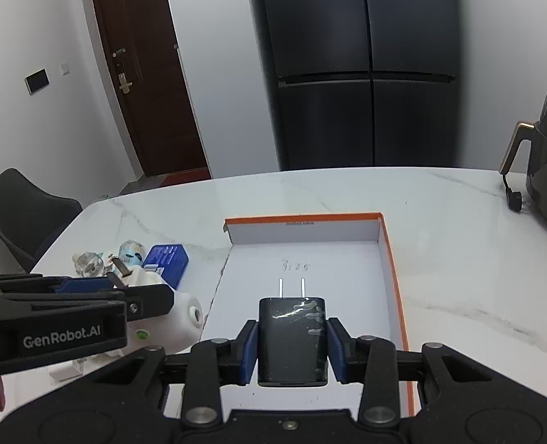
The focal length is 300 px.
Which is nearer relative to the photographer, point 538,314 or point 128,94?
point 538,314

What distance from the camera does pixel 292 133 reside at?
1.36m

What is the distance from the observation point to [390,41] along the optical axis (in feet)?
3.45

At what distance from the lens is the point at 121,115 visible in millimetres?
2276

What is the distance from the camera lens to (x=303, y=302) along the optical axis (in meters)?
0.14

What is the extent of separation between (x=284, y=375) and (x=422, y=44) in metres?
1.38

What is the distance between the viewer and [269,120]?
131.9 centimetres

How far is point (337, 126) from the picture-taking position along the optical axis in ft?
4.32

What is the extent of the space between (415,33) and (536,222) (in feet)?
3.31

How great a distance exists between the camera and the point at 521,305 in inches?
11.20

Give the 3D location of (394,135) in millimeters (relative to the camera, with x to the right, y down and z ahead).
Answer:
(546, -407, 1294)

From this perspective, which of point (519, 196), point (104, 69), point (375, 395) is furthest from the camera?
point (104, 69)

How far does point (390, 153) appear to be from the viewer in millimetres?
1347

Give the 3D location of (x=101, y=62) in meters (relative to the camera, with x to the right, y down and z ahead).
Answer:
(-1.387, -1.318, 1.937)

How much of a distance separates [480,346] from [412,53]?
1230mm

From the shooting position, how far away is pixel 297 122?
1.33 metres

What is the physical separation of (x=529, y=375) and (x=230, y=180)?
0.64m

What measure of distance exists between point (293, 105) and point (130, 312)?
128.6 cm

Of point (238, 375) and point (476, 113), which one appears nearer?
point (238, 375)

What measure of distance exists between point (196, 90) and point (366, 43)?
29.90 inches

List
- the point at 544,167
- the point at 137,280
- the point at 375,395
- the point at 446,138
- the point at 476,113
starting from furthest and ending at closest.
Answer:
the point at 446,138 → the point at 476,113 → the point at 544,167 → the point at 137,280 → the point at 375,395

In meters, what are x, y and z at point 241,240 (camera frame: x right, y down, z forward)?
(-0.050, 0.028, 0.469)

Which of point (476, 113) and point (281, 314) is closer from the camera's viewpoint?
point (281, 314)
